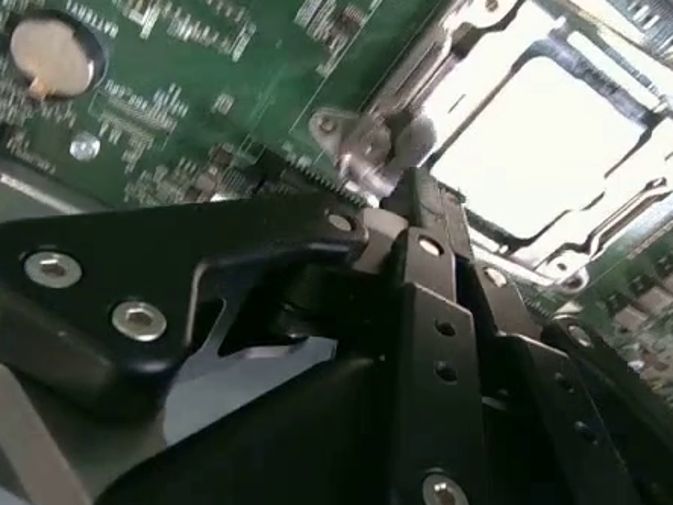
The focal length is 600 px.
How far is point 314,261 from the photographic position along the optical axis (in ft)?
0.348

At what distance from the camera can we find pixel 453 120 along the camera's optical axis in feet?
0.502

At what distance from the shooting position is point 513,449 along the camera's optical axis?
83mm

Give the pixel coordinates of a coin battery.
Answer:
(50, 55)

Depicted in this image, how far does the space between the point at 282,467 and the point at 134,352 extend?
0.021 m

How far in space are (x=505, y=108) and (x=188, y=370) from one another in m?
0.101

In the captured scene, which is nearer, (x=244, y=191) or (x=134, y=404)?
(x=134, y=404)

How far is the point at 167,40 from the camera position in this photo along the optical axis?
0.155 metres

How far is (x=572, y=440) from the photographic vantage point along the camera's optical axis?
7.9cm

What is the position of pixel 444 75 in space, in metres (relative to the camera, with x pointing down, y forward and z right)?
(-0.044, 0.146, 0.027)

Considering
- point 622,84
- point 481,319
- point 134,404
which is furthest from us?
point 622,84

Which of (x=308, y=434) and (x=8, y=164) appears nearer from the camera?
(x=308, y=434)

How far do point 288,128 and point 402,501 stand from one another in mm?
124

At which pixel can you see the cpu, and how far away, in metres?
[546,141], 0.154 metres

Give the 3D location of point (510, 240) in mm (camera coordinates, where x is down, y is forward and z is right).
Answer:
(-4, 178, 53)

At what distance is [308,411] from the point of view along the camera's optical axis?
7.6 cm

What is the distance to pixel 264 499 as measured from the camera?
6.3 cm

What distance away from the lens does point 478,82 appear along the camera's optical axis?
14.6cm

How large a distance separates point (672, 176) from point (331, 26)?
10.1 centimetres
